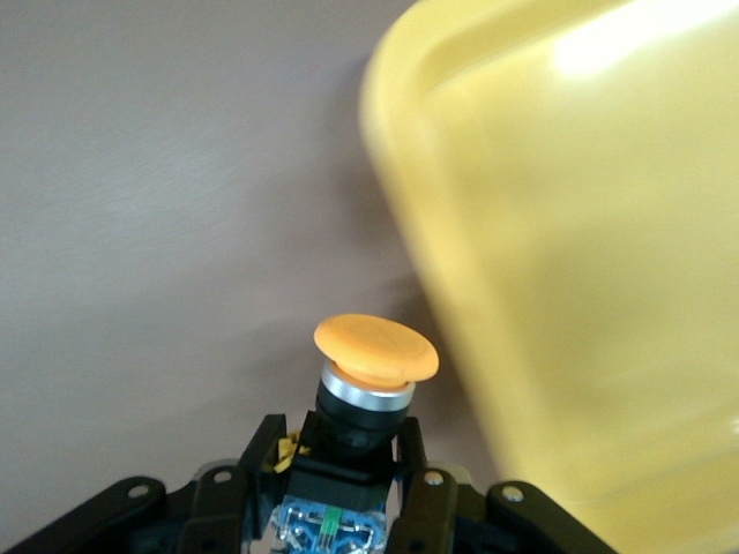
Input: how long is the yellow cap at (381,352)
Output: I'd put the yellow cap at (381,352) at 38 mm.
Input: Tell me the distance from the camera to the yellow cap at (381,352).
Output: About 126 mm.
